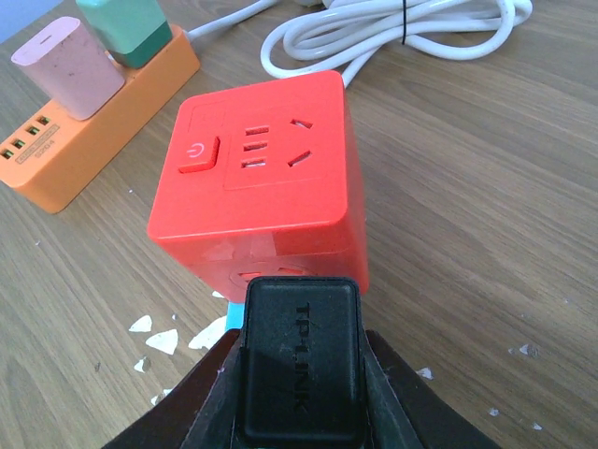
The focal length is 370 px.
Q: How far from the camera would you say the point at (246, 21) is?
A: about 0.307 m
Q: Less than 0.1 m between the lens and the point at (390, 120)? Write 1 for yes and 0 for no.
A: 0
